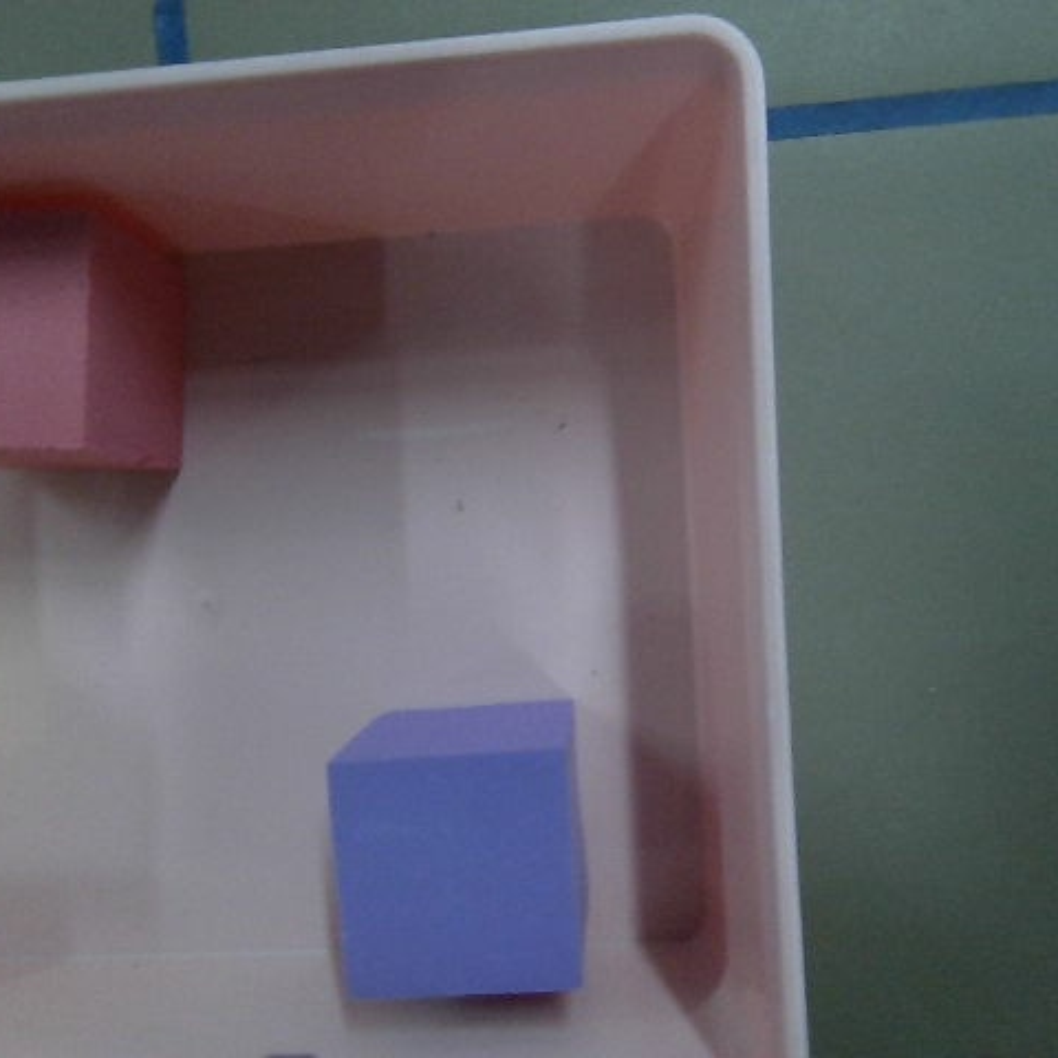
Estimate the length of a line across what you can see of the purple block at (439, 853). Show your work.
True size: about 6.3 cm
Endpoints: (334, 861), (582, 844)
Size in the image = sqrt((582 - 334)^2 + (861 - 844)^2) = 249 px
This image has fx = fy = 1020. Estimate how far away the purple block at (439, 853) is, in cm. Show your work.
Depth = focal length * true size / size in the image = 1020 * 6.3 / 249 = 25.8 cm
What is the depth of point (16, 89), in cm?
22.1
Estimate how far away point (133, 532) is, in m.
0.322
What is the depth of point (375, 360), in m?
0.317
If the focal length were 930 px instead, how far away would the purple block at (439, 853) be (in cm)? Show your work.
Depth = focal length * true size / size in the image = 930 * 6.3 / 249 = 23.5 cm
